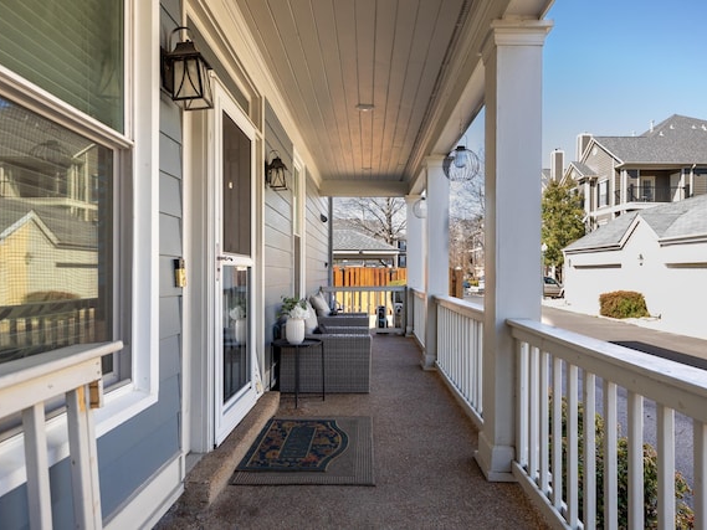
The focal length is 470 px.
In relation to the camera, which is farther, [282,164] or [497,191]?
[282,164]

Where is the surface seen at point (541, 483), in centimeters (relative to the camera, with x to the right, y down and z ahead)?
(85, 99, 211)

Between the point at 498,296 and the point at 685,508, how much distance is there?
1.18m

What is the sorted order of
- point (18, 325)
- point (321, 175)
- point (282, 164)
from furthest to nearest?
point (321, 175) → point (282, 164) → point (18, 325)

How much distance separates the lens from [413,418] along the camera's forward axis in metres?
3.48

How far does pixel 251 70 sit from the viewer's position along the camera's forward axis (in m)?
3.25

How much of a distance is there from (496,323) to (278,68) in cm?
254

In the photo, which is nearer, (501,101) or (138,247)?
(138,247)

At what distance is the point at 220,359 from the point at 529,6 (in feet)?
8.02

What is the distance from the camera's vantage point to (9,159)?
1151 mm

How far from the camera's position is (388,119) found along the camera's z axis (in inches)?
189

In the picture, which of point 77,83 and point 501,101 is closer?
point 77,83

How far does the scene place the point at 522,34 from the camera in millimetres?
2429

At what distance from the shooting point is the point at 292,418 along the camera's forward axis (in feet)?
11.2

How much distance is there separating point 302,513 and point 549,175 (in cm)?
2026

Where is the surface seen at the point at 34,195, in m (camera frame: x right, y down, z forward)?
(-0.85, -0.18, 1.25)

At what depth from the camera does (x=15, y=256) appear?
1.17 metres

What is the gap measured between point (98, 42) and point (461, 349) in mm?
3311

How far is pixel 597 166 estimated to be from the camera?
13586 mm

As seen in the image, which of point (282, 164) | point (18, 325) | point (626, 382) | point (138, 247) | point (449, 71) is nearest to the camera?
point (18, 325)

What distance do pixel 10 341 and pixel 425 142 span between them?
15.6ft

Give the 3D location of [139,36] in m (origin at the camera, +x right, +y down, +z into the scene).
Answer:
(-0.81, -0.86, 1.77)

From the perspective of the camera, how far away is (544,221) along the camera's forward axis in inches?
695
